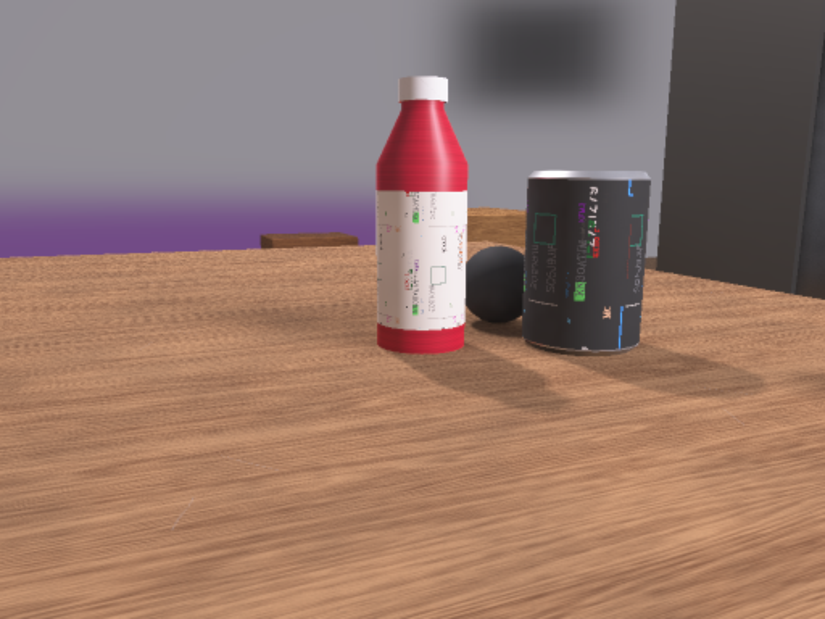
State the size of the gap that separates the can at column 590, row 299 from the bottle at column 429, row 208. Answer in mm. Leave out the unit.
38
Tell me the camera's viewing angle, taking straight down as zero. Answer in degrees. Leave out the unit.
79
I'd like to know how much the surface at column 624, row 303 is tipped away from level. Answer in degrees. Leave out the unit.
90
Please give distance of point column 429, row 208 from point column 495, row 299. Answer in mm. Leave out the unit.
106
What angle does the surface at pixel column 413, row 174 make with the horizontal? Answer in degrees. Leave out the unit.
90
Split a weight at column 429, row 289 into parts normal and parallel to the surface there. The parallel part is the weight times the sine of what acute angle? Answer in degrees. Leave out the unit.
90
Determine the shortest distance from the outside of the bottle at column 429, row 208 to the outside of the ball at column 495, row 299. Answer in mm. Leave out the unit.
32
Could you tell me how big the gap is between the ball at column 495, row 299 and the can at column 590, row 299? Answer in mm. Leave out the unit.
14
